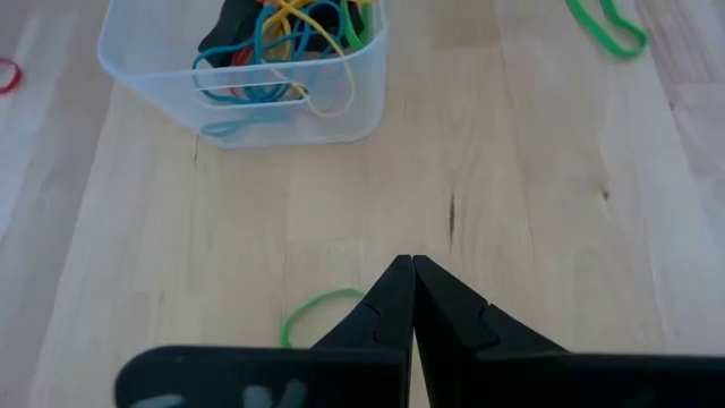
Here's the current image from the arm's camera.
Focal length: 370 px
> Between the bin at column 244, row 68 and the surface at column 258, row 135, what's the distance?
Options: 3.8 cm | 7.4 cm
7.4 cm
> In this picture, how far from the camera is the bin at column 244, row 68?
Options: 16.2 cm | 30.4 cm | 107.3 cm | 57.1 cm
16.2 cm
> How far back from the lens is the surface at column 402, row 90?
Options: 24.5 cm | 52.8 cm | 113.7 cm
24.5 cm
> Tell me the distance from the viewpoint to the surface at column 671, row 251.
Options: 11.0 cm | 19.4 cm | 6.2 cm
19.4 cm
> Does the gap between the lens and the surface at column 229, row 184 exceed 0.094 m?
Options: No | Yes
Yes
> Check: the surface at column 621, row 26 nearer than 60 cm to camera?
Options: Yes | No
Yes
